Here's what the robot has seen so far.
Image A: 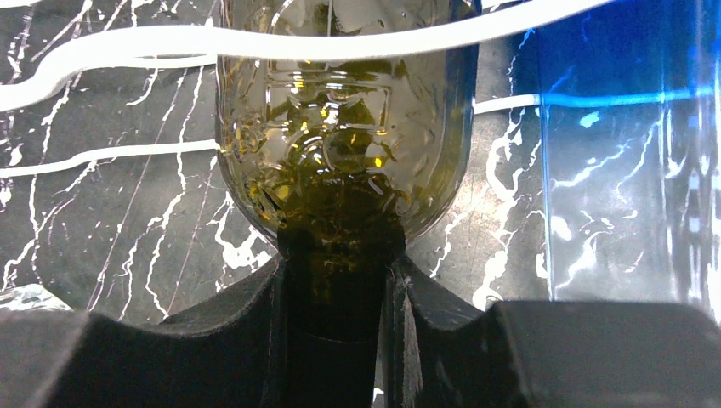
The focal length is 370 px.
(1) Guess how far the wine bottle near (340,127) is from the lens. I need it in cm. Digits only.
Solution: 7.6
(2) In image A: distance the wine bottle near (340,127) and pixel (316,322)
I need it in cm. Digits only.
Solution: 5.9
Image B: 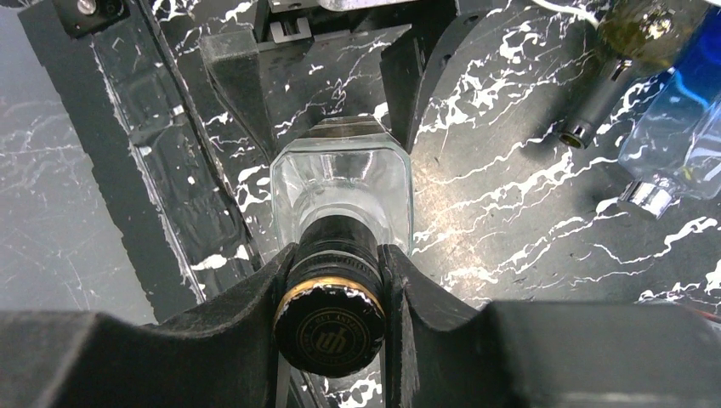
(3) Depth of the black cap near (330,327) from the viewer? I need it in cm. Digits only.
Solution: 9.7
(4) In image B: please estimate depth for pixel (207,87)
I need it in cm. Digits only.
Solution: 38.4
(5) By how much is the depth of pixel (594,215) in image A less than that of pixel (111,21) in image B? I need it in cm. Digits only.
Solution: 22.8
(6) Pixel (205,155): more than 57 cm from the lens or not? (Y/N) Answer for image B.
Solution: N
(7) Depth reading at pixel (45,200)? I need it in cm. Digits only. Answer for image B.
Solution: 39.4
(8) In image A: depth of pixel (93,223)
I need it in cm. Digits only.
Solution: 19.2
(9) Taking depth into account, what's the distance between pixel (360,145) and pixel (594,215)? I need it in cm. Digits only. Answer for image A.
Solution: 13.2
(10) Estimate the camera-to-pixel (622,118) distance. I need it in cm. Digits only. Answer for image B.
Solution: 36.4
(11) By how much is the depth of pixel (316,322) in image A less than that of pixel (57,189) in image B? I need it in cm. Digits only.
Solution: 28.7
